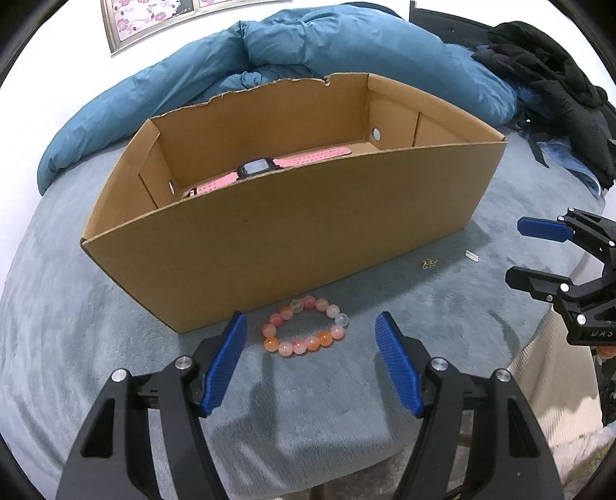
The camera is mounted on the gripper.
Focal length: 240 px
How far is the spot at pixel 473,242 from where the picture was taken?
20.0 cm

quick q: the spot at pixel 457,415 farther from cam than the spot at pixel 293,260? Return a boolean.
False

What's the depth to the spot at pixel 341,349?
15.0 cm

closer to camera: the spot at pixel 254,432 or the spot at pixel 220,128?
The spot at pixel 254,432

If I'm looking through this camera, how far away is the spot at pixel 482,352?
13.5 cm

